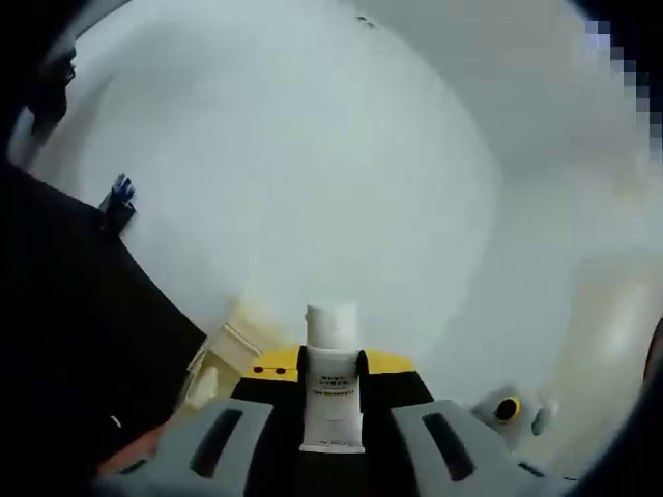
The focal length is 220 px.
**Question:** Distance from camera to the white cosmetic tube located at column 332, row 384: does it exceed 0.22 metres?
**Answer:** nope

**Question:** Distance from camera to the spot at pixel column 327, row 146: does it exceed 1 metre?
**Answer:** nope

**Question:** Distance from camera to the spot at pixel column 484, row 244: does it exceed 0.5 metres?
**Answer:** yep

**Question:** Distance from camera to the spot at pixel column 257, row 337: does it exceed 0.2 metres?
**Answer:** yep

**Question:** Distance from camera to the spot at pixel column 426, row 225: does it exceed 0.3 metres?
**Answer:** yep

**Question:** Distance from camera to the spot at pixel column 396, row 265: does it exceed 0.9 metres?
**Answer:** nope

